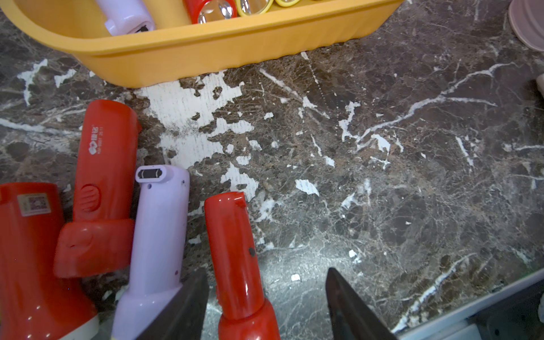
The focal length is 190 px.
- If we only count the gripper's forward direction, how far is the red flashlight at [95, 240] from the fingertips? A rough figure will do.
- 3 cm from the fingertips.
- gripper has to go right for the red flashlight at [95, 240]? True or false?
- False
